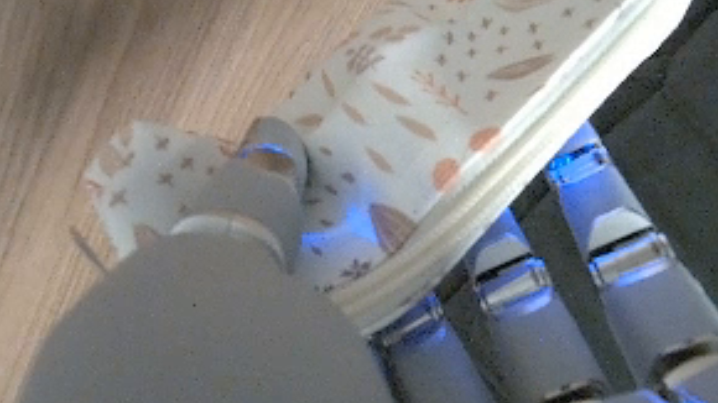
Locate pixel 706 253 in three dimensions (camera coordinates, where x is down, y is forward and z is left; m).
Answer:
(0.062, 0.677, -0.415)

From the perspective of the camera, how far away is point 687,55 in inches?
26.25

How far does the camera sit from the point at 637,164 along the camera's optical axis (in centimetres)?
70.0

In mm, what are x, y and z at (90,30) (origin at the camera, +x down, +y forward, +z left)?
(-46, 170, 81)

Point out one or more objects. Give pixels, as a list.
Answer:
- leaf-patterned pen bag (511, 1)

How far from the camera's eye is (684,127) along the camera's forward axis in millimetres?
675

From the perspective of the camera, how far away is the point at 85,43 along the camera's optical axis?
171mm

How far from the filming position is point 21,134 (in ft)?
0.567

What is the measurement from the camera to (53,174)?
192 millimetres

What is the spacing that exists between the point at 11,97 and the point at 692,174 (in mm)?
711

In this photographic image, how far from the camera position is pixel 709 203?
67.1cm

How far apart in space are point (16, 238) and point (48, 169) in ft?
0.100

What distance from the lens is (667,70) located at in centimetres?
67.5
